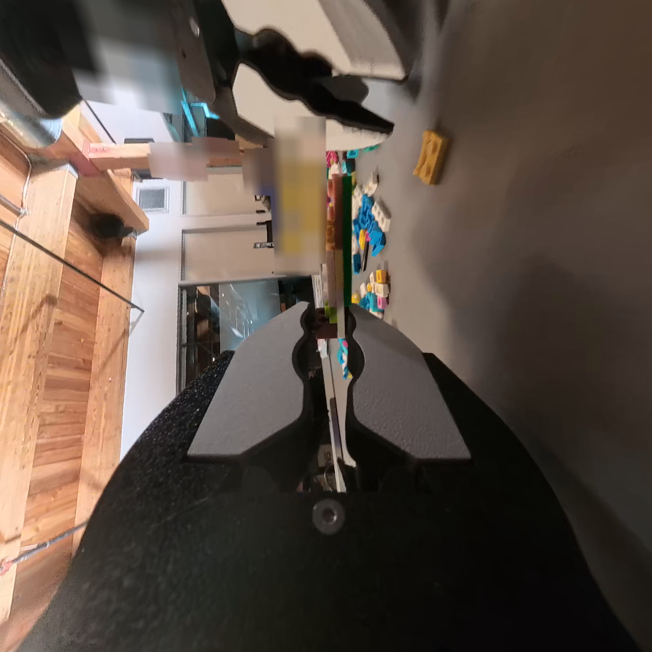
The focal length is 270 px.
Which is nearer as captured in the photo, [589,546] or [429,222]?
[589,546]

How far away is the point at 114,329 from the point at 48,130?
2345mm

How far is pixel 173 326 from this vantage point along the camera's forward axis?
397.8 cm

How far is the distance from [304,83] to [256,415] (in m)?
0.15

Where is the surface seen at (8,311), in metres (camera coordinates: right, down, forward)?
(-2.937, -0.134, 2.534)

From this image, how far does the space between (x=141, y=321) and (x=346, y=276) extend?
4.67m

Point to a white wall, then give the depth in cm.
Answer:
(155, 268), 419.7 cm

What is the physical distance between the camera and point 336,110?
0.12 meters

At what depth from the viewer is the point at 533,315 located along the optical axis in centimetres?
7.3

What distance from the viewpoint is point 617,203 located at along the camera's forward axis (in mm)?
52

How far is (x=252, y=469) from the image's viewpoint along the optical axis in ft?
0.20

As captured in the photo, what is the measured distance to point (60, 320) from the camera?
3.20m

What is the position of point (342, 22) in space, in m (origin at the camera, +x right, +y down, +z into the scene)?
(0.006, -0.105, 0.094)

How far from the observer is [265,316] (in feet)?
13.82

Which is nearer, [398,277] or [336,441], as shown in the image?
[398,277]

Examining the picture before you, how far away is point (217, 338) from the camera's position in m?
4.07

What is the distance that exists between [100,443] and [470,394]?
4.55 metres

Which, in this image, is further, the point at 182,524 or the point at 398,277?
the point at 398,277
